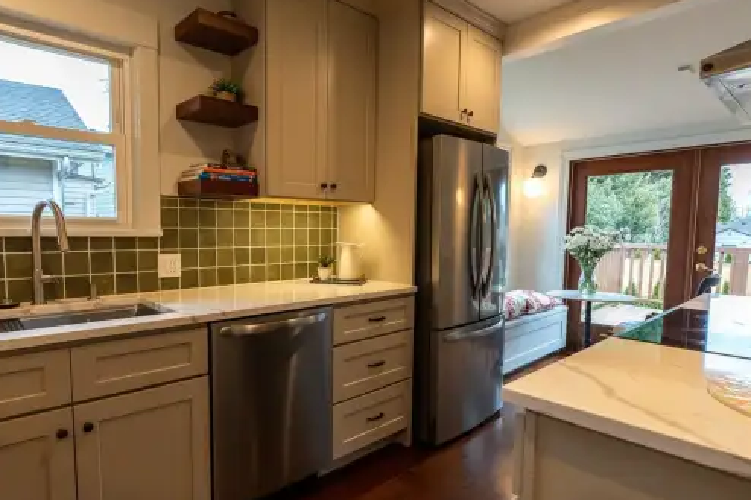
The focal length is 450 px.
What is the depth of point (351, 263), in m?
2.588
